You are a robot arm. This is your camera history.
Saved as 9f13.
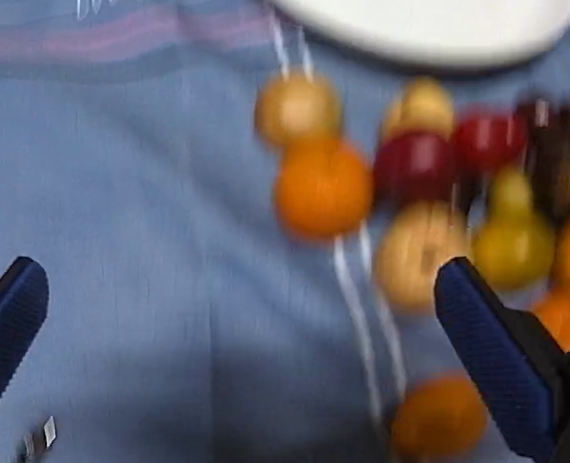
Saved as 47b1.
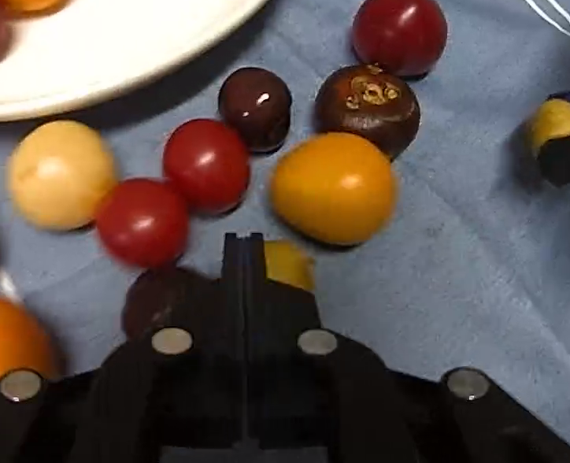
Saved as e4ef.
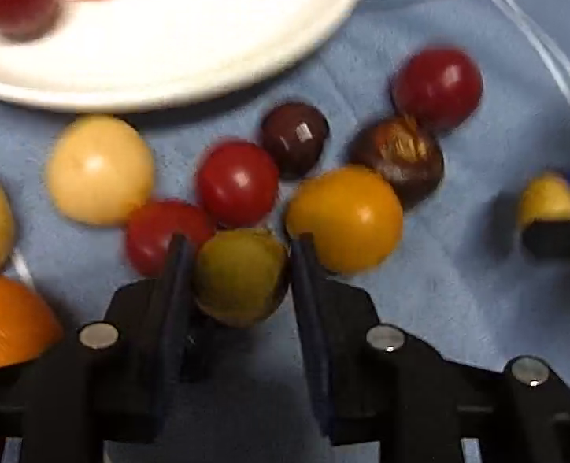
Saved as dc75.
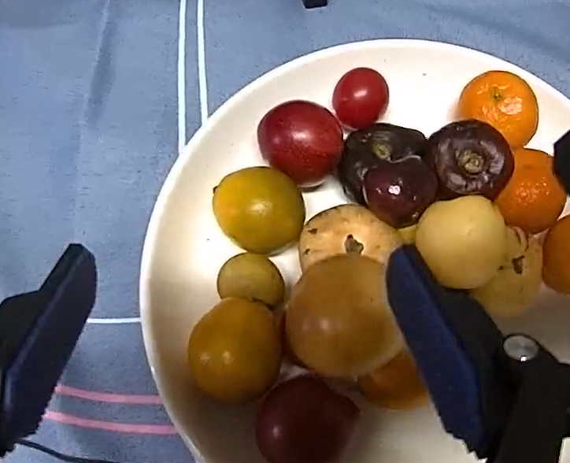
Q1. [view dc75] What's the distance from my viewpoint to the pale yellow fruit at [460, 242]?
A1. 0.176 m

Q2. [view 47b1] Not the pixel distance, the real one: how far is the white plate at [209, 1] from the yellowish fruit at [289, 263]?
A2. 0.129 m

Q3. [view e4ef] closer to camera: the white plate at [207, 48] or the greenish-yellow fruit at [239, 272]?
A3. the greenish-yellow fruit

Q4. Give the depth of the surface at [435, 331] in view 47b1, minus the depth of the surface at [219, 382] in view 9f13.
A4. -0.037 m

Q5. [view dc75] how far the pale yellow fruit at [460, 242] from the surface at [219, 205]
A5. 0.102 m

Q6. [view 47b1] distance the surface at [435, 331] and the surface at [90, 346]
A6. 0.118 m

